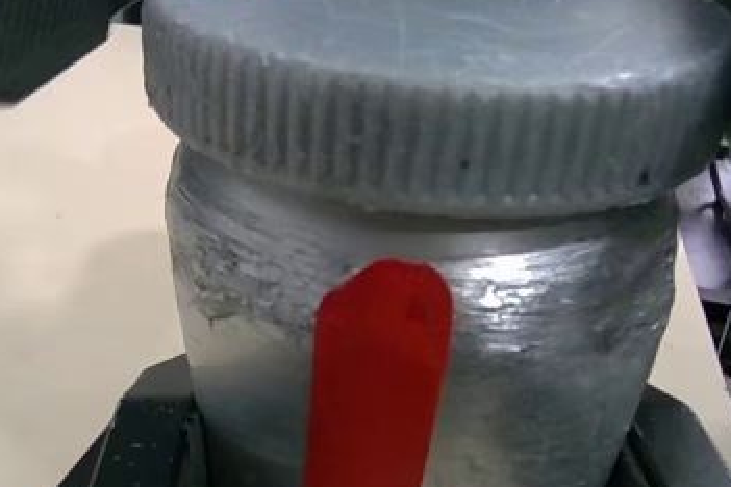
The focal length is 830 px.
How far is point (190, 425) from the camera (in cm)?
7.5
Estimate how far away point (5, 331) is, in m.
0.336
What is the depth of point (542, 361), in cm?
6.1
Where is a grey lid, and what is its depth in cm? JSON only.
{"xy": [398, 73], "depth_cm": 5.3}
